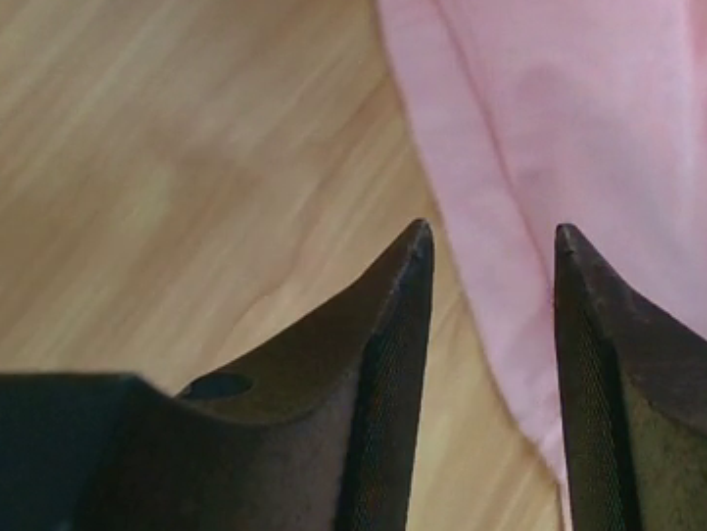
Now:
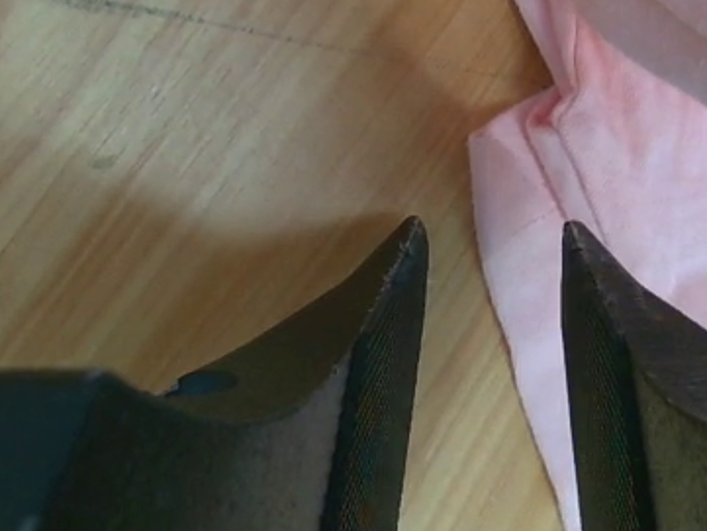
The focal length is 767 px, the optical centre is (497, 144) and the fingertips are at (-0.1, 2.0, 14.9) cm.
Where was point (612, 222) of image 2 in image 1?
[473, 17]
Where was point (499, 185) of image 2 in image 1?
out of view
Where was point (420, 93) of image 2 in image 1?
out of view
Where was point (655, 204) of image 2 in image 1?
[503, 7]
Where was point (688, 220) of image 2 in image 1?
[531, 20]
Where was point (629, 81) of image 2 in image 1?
out of view
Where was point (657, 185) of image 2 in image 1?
out of view
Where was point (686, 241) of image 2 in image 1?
[530, 37]
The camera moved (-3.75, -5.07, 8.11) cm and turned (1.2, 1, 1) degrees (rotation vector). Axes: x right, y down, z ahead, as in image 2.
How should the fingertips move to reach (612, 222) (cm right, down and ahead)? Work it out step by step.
Match in image 1: (473, 17)
Lens distortion: small
Corrected for the turn = (473, 17) rotated by (-1.2, -1, -1) degrees = (458, 34)
Parallax in y = 34 - 222 = -188 px
Pixels from centre = 34 - 144 = -110 px
Depth = (focal length × move down - pixels from centre × move ahead) / parallax = (767 × (-5.07) - (-110) × 8.11) / (-188) = (-3888.69 - (-892.1)) / (-188) = -2996.59 / (-188) = 15.9 cm
Right of the camera = (x - centre x) × depth / focal length = (612 - 497) × 15.9 / 767 = 2.4 cm
Down from the camera = (y - centre y) × depth / focal length = (222 - 144) × 15.9 / 767 = 1.6 cm
Offset = (right, down, depth) - fingertips = (2.4, 1.6, 15.9) - (-0.1, 2.0, 14.9) = (2.5, -0.4, 1.0) cm
Would closing now pinch that exact spot? maybe
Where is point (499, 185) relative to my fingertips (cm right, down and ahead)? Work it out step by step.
Match in image 1: out of view, so can't triangulate
Depth ≈ 16.1 cm
Right of the camera = (x - centre x) × depth / focal length = (499 - 497) × 16.1 / 767 = 0.0 cm
Down from the camera = (y - centre y) × depth / focal length = (185 - 144) × 16.1 / 767 = 0.9 cm
Offset = (right, down, depth) - fingertips = (0.0, 0.9, 16.1) - (-0.1, 2.0, 14.9) = (0.1, -1.1, 1.2) cm
Would closing now pinch that exact spot? no
